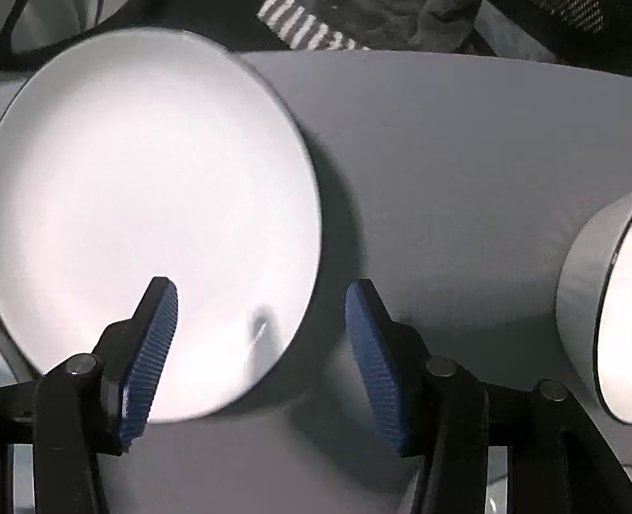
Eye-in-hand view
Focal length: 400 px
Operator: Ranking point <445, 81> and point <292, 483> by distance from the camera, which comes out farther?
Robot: point <292, 483>
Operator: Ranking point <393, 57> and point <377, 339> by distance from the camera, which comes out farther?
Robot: point <393, 57>
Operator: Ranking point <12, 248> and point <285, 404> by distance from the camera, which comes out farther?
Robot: point <285, 404>
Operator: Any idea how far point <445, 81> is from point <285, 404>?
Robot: 7.0 in
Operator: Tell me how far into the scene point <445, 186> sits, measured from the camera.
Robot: 7.0 in
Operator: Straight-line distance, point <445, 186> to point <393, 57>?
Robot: 2.6 in
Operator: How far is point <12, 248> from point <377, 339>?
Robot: 6.8 in
